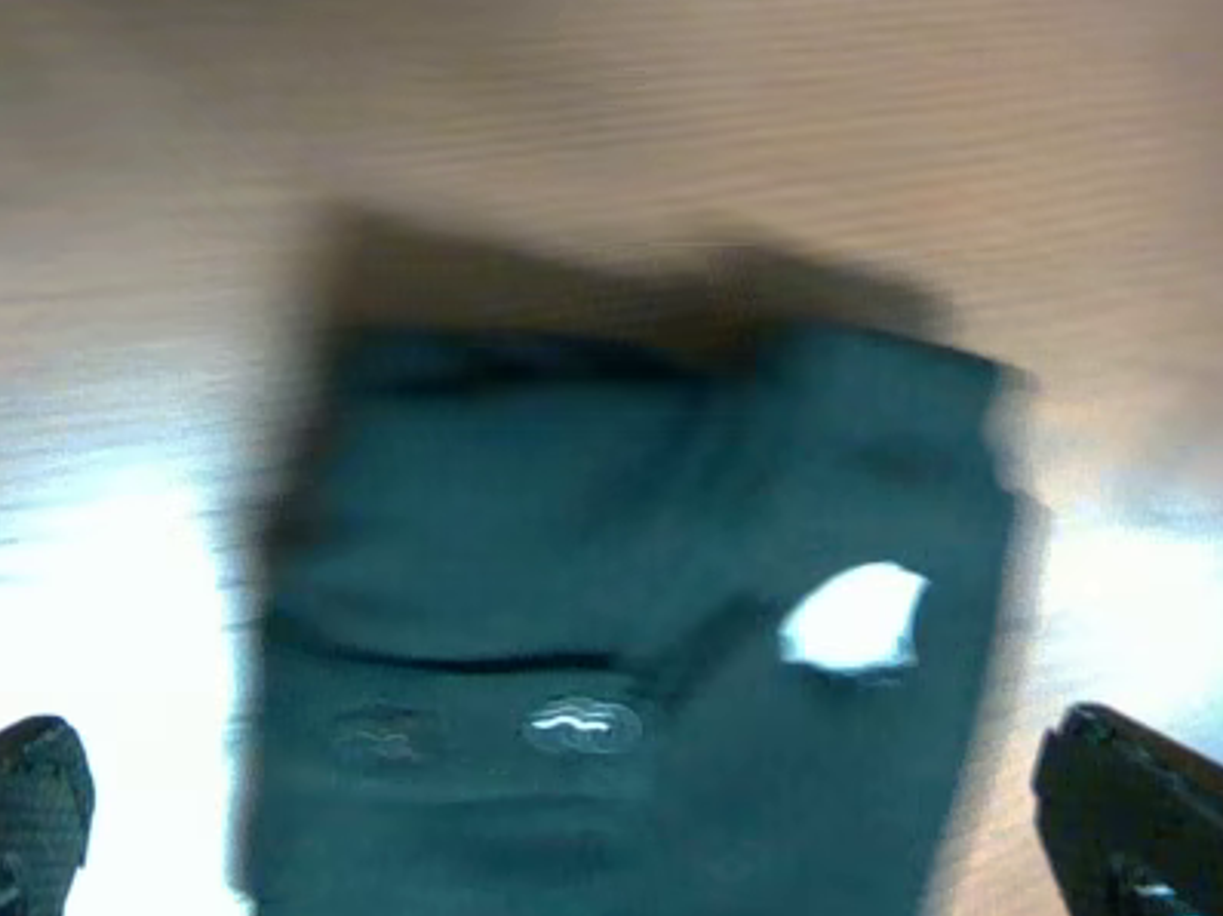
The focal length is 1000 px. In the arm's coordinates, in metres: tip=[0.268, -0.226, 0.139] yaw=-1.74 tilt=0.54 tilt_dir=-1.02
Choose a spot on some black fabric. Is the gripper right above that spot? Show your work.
Black fabric: pixel (570, 788)
Going straight down, the gripper lands at: (318, 511)
Gap right in the picture ≈ 0.054 m
Gap up in the picture ≈ -0.068 m
Picture right, in the arm's axes = (cos(yaw), sin(yaw)) = (cos(-1.74), sin(-1.74)) = (-0.168, -0.986)
Picture up, in the arm's axes = (-sin(yaw), cos(yaw)) = (0.986, -0.168)
Move = gap right × picture right + gap up × picture up = 0.054 × (-0.168, -0.986) + (-0.068) × (0.986, -0.168) = (-0.076, -0.042) m
Target = tip + move = (0.268, -0.226) + (-0.076, -0.042) = (0.192, -0.268) m
Length of the move = √((-0.076)² + (-0.042)²) = 0.087 m
Lined up (within 0.02 m)? 0.087 ≥ 0.02, so no
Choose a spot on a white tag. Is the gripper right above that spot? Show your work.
White tag: pixel (849, 625)
Going straight down, the gripper lands at: (318, 511)
Gap right in the picture ≈ 0.129 m
Gap up in the picture ≈ -0.037 m
Picture right, in the arm's axes = (cos(yaw), sin(yaw)) = (cos(-1.74), sin(-1.74)) = (-0.168, -0.986)
Picture up, in the arm's axes = (-sin(yaw), cos(yaw)) = (0.986, -0.168)
Move = gap right × picture right + gap up × picture up = 0.129 × (-0.168, -0.986) + (-0.037) × (0.986, -0.168) = (-0.058, -0.121) m
Target = tip + move = (0.268, -0.226) + (-0.058, -0.121) = (0.210, -0.347) m
Length of the move = √((-0.058)² + (-0.121)²) = 0.134 m
Lined up (within 0.02 m)? 0.134 ≥ 0.02, so no
